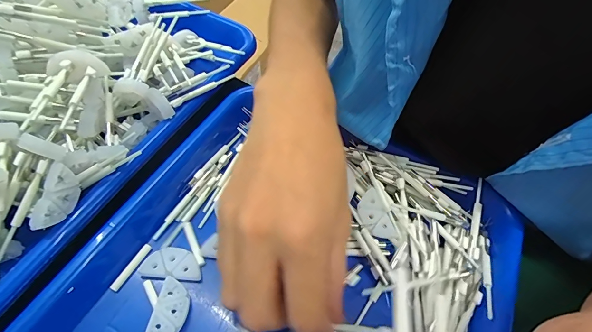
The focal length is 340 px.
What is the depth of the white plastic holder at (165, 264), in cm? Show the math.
Edge pixels: (137, 270), (201, 275)
Actual size ≈ 4.3 cm
Size in pixels = √((201 - 137)² + (275 - 270)²) = 64 px
Depth = focal length · actual size / size in pixels = 340 · 4.3 / 64 = 22.8 cm
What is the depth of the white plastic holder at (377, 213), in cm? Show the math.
Edge pixels: (368, 189), (398, 245)
Actual size ≈ 4.7 cm
Size in pixels = √((398 - 368)² + (245 - 189)²) = 64 px
Depth = focal length · actual size / size in pixels = 340 · 4.7 / 64 = 25.0 cm
